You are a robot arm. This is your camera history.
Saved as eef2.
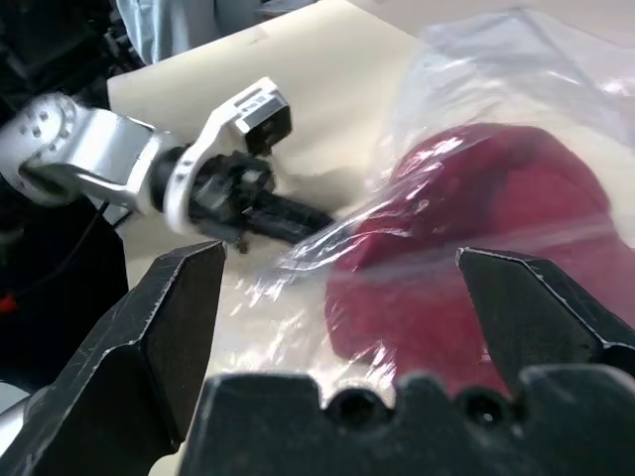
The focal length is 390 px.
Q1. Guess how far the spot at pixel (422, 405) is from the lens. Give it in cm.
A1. 5.0 cm

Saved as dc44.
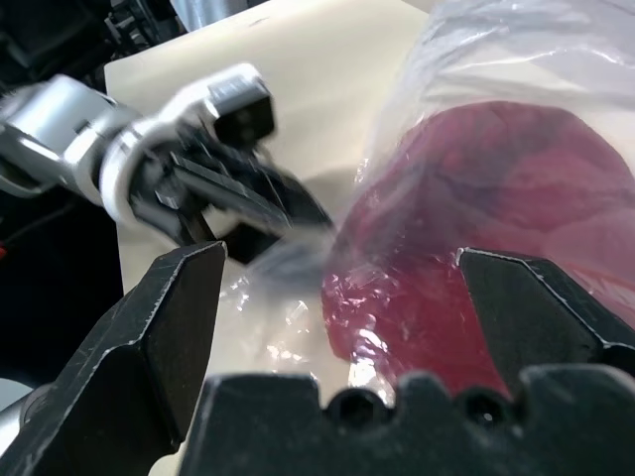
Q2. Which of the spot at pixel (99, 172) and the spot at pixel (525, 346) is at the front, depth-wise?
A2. the spot at pixel (525, 346)

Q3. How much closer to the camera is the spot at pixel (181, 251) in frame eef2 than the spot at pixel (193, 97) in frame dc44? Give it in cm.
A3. 12.0 cm

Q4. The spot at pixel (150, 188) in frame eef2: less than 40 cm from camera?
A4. yep

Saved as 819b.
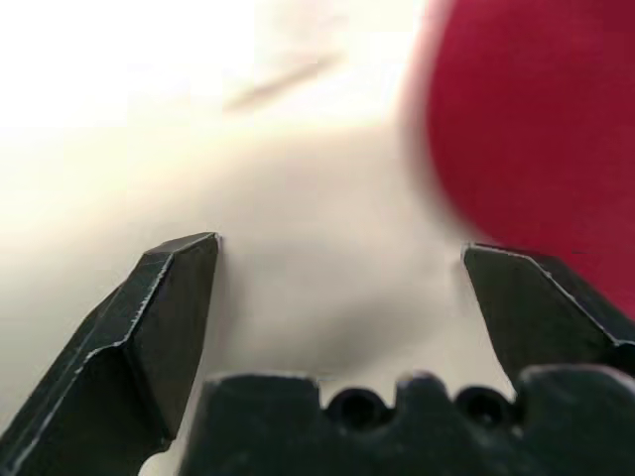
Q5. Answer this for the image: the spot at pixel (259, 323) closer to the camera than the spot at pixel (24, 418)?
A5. nope

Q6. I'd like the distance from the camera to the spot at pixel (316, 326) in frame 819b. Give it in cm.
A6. 10.0 cm

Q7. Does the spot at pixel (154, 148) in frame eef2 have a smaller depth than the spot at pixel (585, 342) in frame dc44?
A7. nope

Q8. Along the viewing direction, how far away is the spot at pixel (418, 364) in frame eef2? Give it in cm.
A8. 18.6 cm

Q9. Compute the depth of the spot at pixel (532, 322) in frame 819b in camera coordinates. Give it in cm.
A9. 7.4 cm

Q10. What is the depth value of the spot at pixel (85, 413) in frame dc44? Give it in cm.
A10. 5.7 cm

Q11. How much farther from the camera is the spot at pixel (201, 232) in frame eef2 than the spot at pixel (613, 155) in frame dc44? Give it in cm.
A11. 6.7 cm

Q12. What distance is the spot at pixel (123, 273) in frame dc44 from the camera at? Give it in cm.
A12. 28.0 cm

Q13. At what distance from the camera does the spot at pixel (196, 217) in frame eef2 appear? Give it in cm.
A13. 24.0 cm

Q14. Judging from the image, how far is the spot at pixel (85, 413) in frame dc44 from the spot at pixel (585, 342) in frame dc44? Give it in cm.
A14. 7.8 cm

